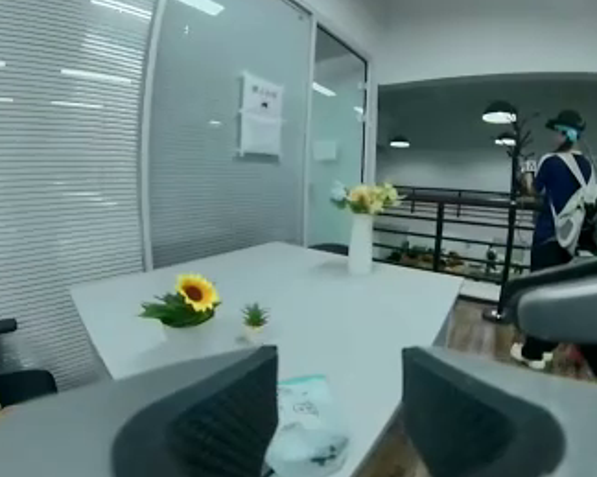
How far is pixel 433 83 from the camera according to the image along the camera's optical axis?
7.736ft

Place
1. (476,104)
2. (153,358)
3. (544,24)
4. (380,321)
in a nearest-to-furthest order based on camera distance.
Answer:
(153,358)
(380,321)
(544,24)
(476,104)

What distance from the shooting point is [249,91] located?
1.49m

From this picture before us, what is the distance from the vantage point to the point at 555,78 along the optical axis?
5.230 ft

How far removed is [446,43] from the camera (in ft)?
6.75

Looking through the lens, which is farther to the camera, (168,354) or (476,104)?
(476,104)

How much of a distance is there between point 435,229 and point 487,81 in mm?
1598

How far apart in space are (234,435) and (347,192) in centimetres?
90.3

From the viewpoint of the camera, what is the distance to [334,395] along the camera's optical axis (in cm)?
44.7

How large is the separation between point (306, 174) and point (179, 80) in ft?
3.44

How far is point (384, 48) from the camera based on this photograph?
247.6 cm

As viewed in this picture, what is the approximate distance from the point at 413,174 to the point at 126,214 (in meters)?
3.55

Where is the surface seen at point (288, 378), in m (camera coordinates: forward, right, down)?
(0.496, -0.024, 0.258)

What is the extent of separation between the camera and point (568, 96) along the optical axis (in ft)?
7.44

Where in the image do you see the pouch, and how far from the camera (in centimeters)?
[303,418], 31.3 centimeters

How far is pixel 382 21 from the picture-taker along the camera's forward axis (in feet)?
7.96

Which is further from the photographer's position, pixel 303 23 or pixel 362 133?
pixel 362 133

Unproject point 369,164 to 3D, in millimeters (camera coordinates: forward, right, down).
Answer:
(2683, 708, -748)
